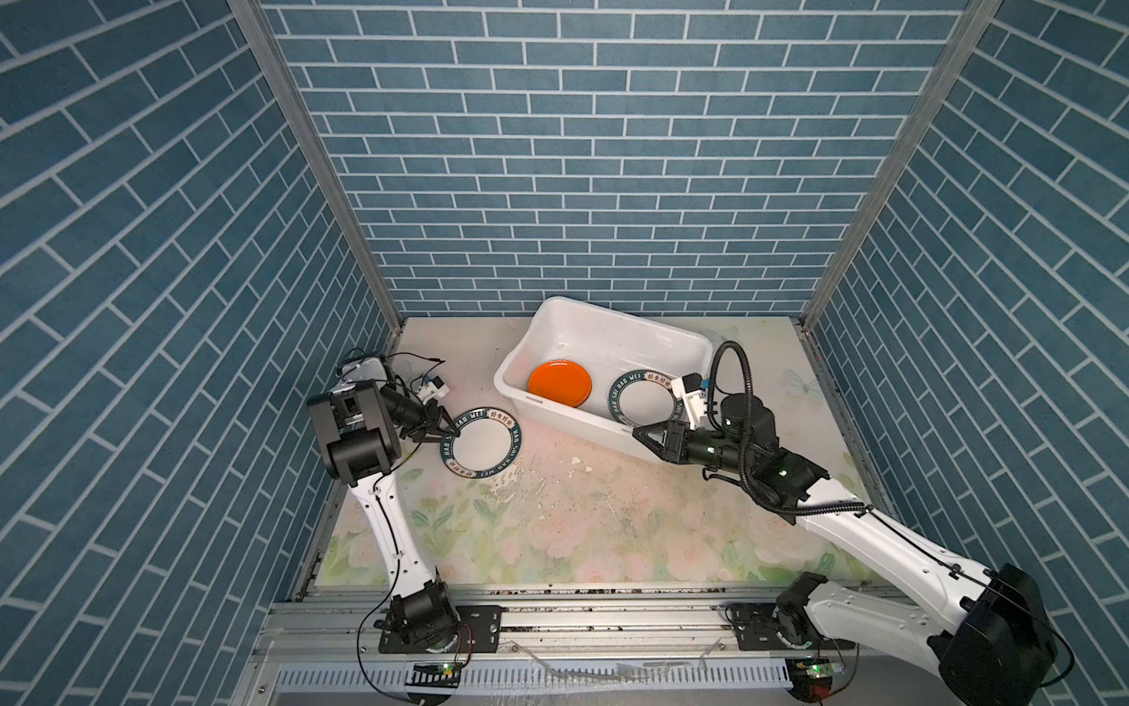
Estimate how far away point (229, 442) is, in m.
0.675
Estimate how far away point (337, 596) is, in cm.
80.9
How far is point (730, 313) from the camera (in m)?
1.249
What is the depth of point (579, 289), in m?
1.185
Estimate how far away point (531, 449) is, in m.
0.978
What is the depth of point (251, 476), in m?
0.717
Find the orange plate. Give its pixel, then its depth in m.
(567, 382), 1.063 m
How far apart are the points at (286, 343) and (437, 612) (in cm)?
55.1
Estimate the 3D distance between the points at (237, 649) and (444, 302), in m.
0.839
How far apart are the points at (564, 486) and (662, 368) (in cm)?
40.8
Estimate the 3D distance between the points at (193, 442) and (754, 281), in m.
1.202
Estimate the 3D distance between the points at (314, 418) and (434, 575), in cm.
29.9
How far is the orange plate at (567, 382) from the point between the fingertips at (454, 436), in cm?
29.0
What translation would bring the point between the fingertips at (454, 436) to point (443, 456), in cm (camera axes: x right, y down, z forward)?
-1.5, 3.8, -3.5
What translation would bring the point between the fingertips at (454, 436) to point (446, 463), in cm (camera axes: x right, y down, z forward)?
-0.7, 5.1, -4.1
